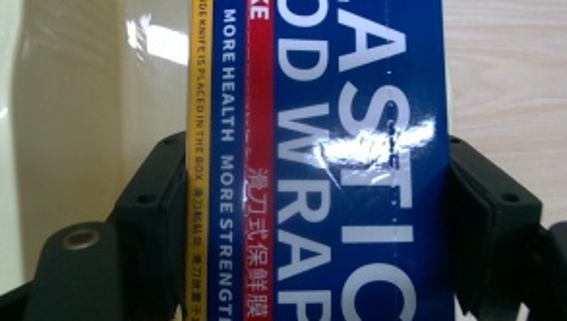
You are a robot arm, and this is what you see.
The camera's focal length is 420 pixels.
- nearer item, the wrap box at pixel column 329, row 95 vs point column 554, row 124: The wrap box at pixel column 329, row 95
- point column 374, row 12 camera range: 9.1 cm
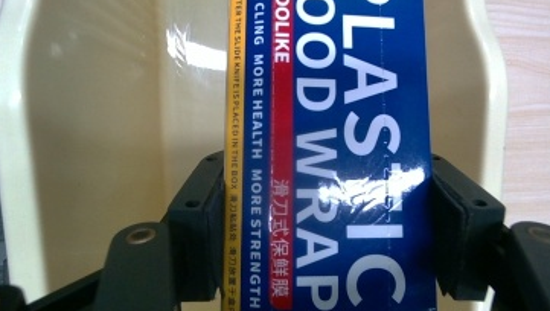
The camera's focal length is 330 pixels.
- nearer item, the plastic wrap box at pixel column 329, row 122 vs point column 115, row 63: The plastic wrap box at pixel column 329, row 122
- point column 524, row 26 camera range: 27.8 cm
